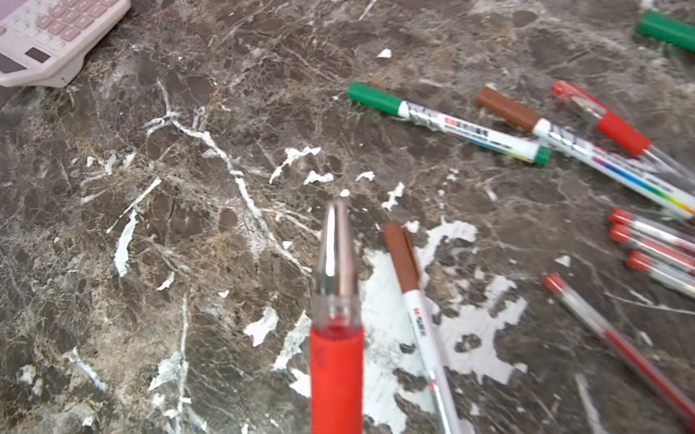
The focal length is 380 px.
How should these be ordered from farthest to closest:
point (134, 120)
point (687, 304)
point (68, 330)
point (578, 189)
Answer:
point (134, 120) > point (68, 330) > point (578, 189) > point (687, 304)

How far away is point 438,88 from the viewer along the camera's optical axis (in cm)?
28.5

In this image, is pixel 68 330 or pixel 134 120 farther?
pixel 134 120

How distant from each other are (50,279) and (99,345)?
74 mm

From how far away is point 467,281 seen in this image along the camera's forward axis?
228 mm

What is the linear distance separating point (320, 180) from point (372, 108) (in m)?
0.066

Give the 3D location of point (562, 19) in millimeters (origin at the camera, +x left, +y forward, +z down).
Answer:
(-154, 288, -132)

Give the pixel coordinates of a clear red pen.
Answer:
(336, 400)

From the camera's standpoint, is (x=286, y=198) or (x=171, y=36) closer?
(x=286, y=198)

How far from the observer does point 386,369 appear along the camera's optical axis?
21.6 cm

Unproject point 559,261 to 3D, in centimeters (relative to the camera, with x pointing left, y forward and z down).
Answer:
(-12.0, 22.3, 2.4)

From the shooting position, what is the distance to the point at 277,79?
31.7 cm

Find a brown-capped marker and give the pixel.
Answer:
[430,359]

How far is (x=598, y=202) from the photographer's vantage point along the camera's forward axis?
0.763ft

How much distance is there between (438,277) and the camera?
0.232 m

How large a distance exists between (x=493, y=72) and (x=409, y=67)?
6.0 cm

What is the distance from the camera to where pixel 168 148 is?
12.25 inches

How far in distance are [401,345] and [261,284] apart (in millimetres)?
97

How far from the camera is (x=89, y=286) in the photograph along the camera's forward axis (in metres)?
0.274
